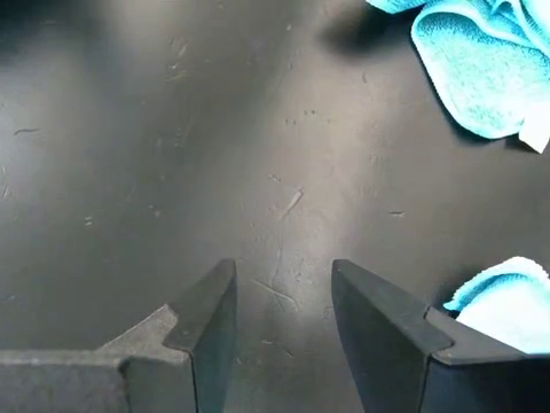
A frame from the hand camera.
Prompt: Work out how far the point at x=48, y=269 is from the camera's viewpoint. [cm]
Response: Depth: 19.5 cm.

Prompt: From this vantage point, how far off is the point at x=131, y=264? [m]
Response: It's 0.199 m away.

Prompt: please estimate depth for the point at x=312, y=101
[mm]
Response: 229 mm from the camera.

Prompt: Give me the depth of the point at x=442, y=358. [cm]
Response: Estimated at 5.7 cm.

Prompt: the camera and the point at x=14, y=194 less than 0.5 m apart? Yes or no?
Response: yes

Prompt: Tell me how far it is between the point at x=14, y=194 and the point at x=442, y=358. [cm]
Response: Close to 23.2 cm.

